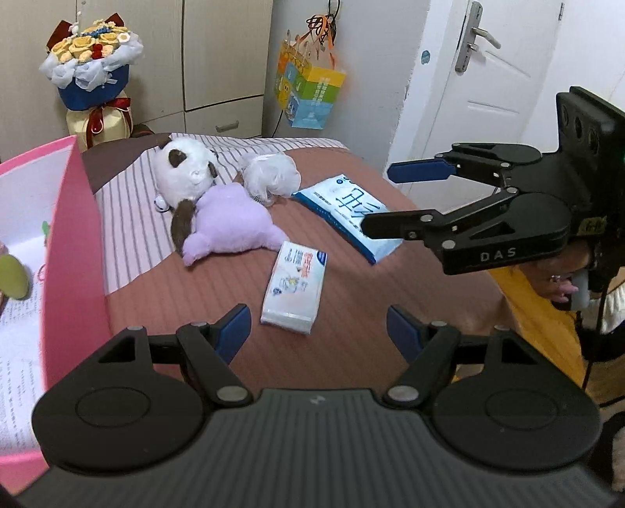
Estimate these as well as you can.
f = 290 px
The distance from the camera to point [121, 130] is 609 millimeters.
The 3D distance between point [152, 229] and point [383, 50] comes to 659 millimeters.
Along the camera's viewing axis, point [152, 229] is 282 millimeters out.
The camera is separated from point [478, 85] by 708 millimeters.
